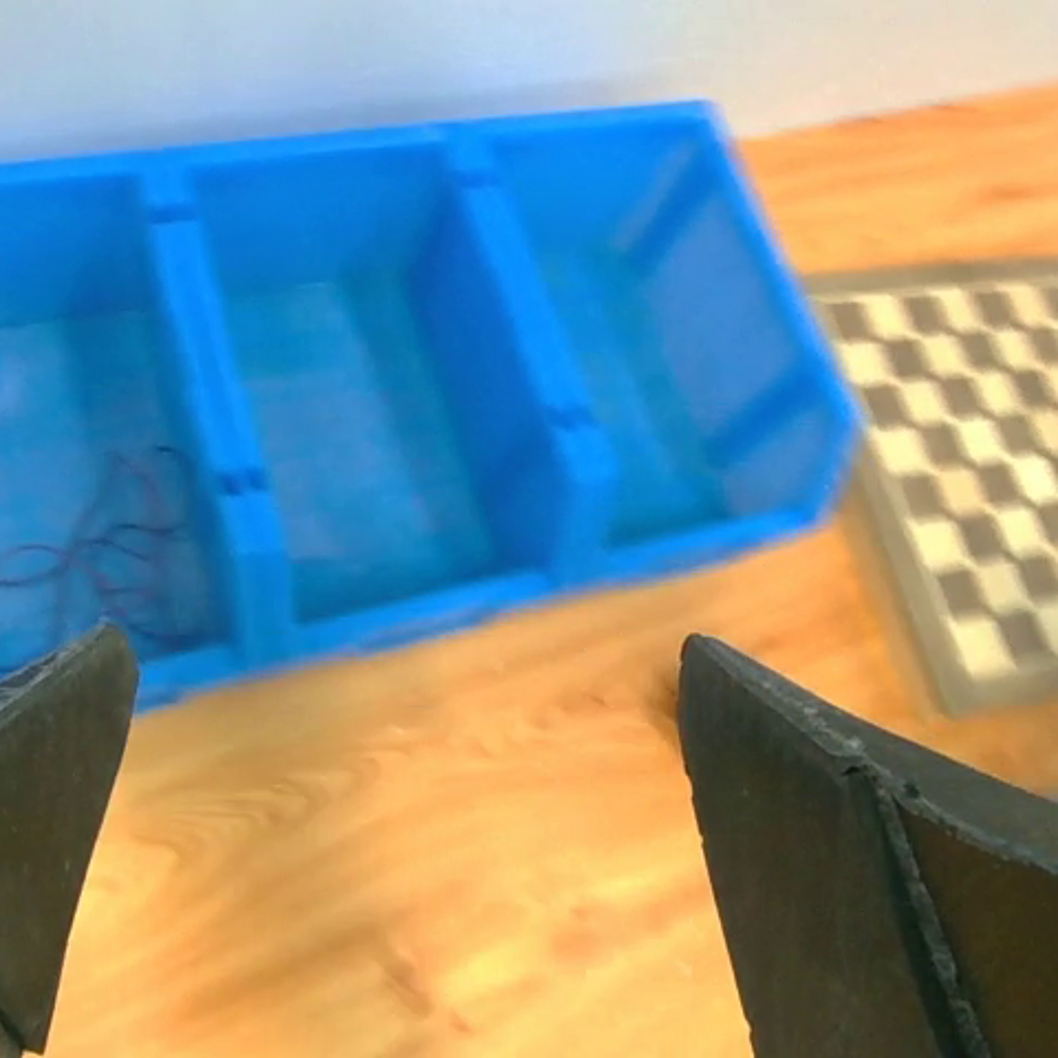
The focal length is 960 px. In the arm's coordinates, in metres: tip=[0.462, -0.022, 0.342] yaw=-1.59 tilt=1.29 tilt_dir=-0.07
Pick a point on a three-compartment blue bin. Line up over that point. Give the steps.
Three-compartment blue bin: pixel (285, 397)
Where the gripper would land: (281, 839)
Gap right in the picture ≈ -0.010 m
Gap up in the picture ≈ 0.234 m
Picture right, in the arm's axes = (cos(yaw), sin(yaw)) = (cos(-1.59), sin(-1.59)) = (-0.019, -1.000)
Picture up, in the arm's axes = (-sin(yaw), cos(yaw)) = (1.000, -0.019)
Move = gap right · picture right + gap up · picture up = -0.010 · (-0.019, -1.000) + 0.234 · (1.000, -0.019) = (0.234, 0.006) m
New position = tip + move = (0.462, -0.022) + (0.234, 0.006) = (0.696, -0.016) m
Distance to move = √(0.234² + 0.006²) = 0.234 m
Already lined up (within 0.02 m)? 0.234 ≥ 0.02, so no
